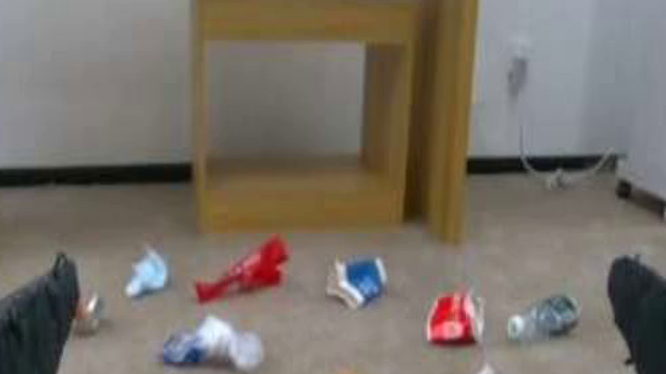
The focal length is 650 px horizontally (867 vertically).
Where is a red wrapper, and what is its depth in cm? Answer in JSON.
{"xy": [254, 271], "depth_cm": 142.1}
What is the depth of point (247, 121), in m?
2.17
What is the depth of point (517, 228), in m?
1.87
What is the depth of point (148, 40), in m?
2.06
